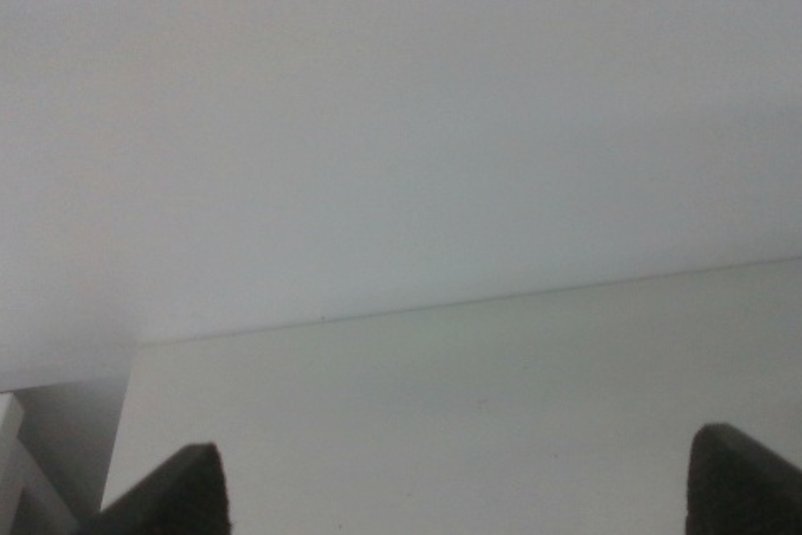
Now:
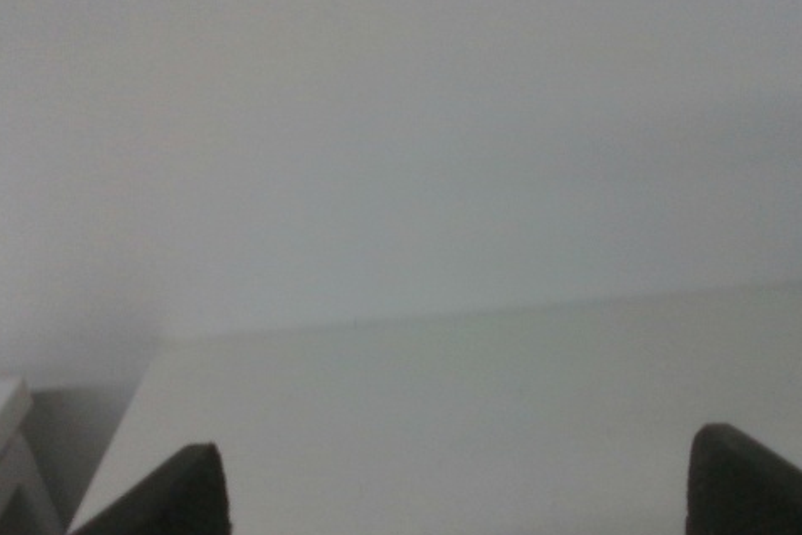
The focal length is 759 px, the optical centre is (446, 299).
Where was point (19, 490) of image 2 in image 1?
[25, 491]
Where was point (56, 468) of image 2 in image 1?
[52, 447]
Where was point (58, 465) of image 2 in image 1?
[53, 445]
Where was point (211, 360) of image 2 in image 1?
[191, 369]
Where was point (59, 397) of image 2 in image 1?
[47, 393]
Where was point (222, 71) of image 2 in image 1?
[176, 111]
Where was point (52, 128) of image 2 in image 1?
[7, 170]
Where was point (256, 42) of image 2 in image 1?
[208, 84]
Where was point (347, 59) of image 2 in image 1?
[303, 96]
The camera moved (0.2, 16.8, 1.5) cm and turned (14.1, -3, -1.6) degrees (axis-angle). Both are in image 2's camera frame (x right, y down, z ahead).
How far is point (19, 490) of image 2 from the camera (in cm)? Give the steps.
In image 1: (25, 491)
Lens distortion: small
Without the rotation = (25, 491) rotated by (-14.1, 3, 1.6) degrees = (30, 686)
Disparity in y = 686 - 490 = 196 px
Pixels from centre = 686 - 299 = 387 px
Depth = (focal length × move down - pixels from centre × move ahead) / disparity = (759 × 16.8 - 387 × 1.5) / 196 = (12751.2 - 580.5) / 196 = 12170.7 / 196 = 62.1 cm
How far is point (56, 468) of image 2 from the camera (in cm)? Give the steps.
In image 1: (52, 447)
Lens distortion: small
Without the rotation = (52, 447) rotated by (-14.1, 3, 1.6) degrees = (65, 636)
Disparity in y = 636 - 468 = 168 px
Pixels from centre = 636 - 299 = 337 px
Depth = (focal length × move down - pixels from centre × move ahead) / disparity = (759 × 16.8 - 337 × 1.5) / 168 = (12751.2 - 505.5) / 168 = 12245.7 / 168 = 72.9 cm
